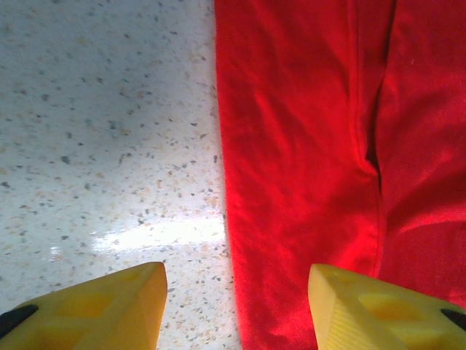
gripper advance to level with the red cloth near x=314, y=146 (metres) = 0.088
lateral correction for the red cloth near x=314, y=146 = right
